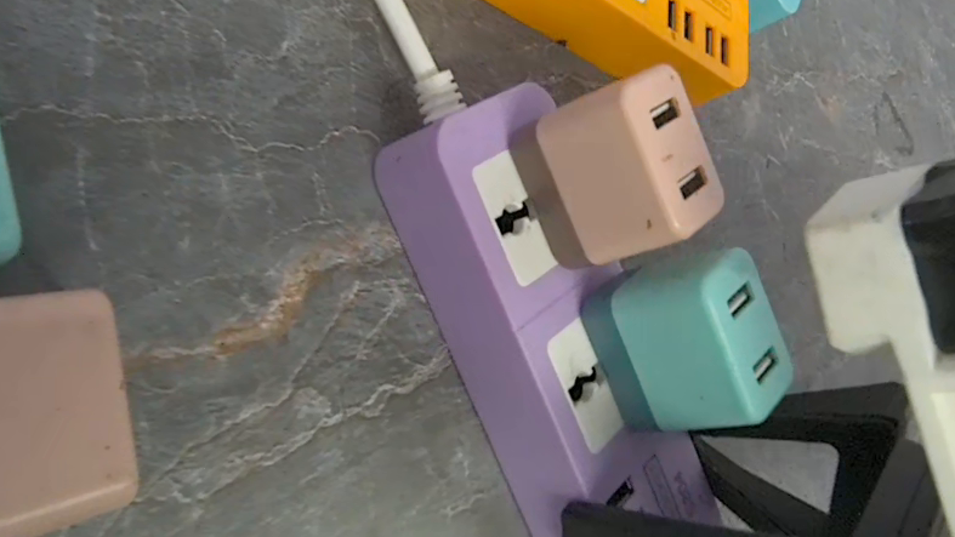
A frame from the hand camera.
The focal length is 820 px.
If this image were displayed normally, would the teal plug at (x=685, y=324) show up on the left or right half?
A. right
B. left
A

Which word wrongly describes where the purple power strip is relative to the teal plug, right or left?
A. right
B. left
A

